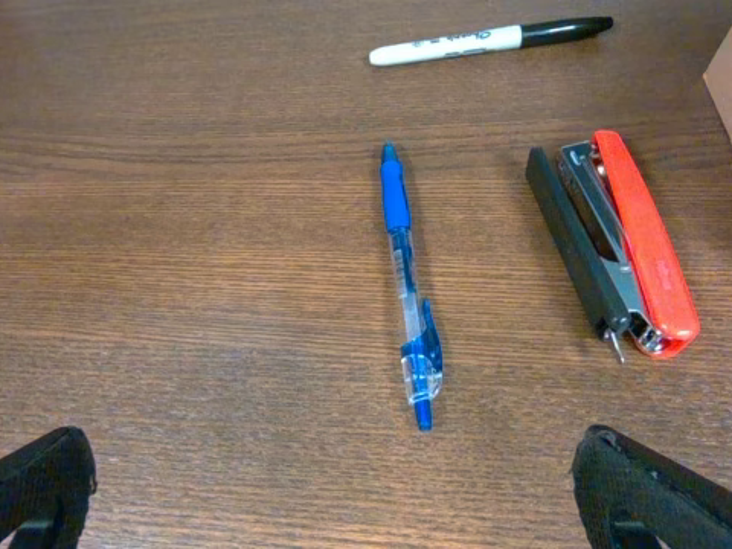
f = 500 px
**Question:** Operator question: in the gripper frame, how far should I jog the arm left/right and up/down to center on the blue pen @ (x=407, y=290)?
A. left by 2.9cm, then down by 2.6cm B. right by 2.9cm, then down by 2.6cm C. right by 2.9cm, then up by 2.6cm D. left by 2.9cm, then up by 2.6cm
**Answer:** B

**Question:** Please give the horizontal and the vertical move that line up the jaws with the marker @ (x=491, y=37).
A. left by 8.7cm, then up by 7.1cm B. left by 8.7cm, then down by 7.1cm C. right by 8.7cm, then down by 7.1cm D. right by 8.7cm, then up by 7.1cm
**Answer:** D

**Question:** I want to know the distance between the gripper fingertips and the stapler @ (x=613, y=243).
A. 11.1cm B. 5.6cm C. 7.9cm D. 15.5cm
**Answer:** D

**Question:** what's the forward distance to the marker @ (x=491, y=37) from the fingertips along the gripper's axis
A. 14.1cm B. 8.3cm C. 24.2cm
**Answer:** C

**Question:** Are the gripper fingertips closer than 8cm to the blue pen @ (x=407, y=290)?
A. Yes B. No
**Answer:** B

